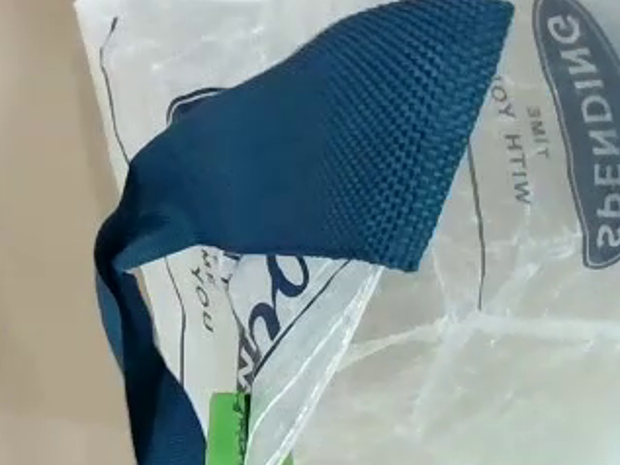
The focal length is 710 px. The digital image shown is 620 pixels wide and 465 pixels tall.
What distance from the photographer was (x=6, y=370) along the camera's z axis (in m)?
0.340

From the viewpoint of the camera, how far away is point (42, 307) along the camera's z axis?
1.133 feet

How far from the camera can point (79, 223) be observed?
35.0 centimetres

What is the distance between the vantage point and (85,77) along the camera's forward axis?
34.2 cm

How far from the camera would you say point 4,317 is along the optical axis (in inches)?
13.28

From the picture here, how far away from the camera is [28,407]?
1.137ft
